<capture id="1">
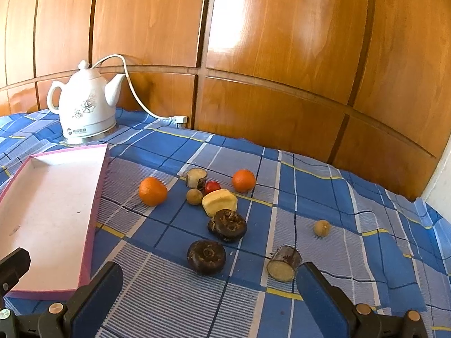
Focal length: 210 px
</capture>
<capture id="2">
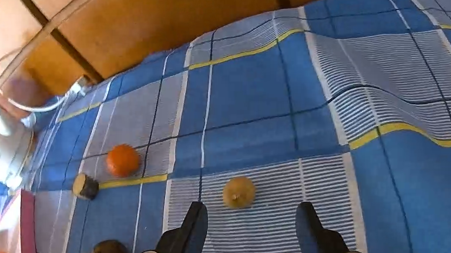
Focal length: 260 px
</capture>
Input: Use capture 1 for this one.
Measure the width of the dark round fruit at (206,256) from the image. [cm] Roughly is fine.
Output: 4
